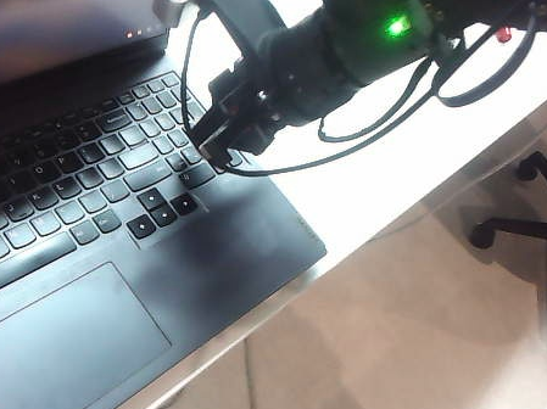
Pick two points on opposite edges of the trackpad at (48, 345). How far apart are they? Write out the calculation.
Physical size ≈ 7.5 cm
Opposite edges: (24, 308), (88, 404)
Size in the image = √((88 − 24)² + (404 − 308)²) = 115 px
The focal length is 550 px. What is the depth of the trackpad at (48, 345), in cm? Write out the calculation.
Distance from the camera = focal length × physical size ÷ size in the image = 550 × 7.5 ÷ 115 = 35.9 cm
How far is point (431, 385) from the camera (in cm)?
133.7
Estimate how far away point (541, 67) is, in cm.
72.6
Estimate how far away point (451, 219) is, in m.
1.61
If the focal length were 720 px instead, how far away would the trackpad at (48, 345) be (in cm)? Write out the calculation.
Distance from the camera = focal length × physical size ÷ size in the image = 720 × 7.5 ÷ 115 = 47.0 cm
